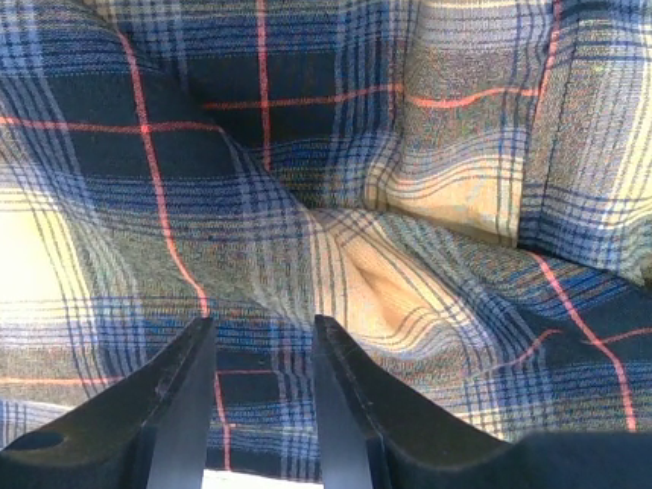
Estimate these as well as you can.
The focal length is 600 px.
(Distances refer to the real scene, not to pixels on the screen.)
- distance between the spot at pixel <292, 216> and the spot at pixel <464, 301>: 6 cm
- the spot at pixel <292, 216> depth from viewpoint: 17 cm
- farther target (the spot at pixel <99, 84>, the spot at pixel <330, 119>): The spot at pixel <330, 119>
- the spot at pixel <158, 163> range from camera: 15 cm
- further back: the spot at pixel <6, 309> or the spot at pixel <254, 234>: The spot at pixel <6, 309>
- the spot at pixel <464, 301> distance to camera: 19 cm
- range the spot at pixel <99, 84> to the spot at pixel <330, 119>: 7 cm
